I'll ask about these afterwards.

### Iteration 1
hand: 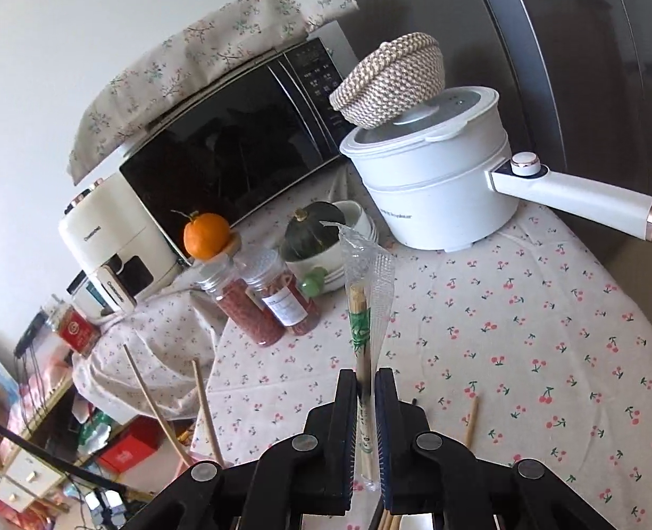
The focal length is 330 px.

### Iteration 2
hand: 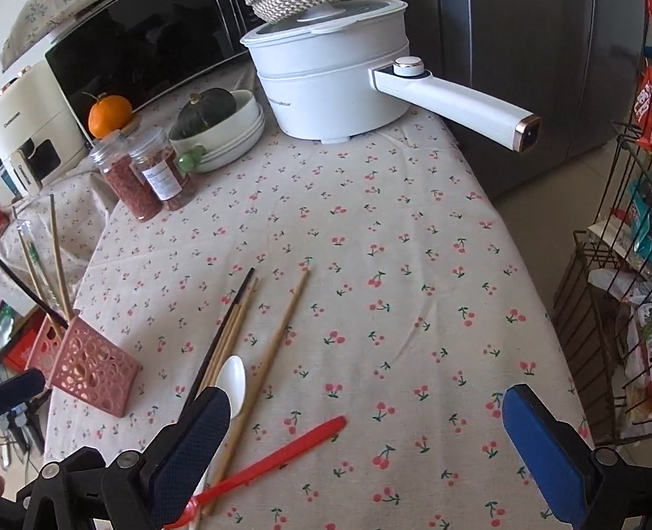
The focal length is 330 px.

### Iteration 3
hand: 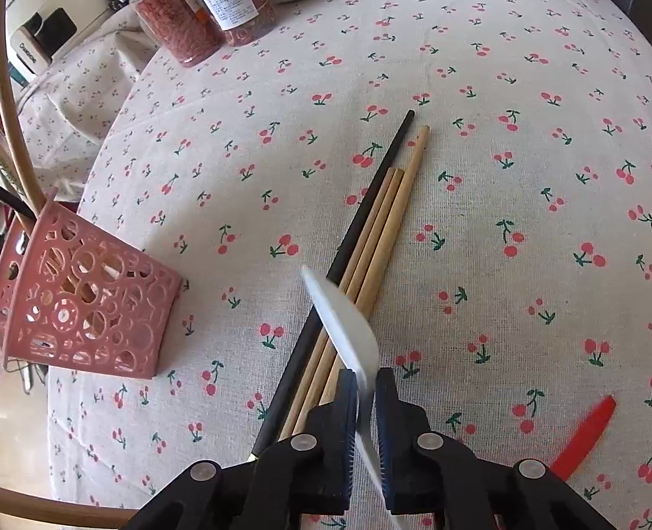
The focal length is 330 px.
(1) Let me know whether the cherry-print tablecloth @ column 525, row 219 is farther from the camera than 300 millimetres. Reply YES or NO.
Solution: NO
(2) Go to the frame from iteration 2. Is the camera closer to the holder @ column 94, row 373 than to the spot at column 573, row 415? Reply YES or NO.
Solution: NO
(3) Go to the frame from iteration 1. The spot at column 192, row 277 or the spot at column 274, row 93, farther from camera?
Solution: The spot at column 192, row 277
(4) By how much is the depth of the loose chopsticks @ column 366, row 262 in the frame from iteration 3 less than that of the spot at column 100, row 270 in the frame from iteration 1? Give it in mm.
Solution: 420 millimetres
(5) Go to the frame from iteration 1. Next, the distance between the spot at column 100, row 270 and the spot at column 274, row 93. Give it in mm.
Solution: 486 millimetres
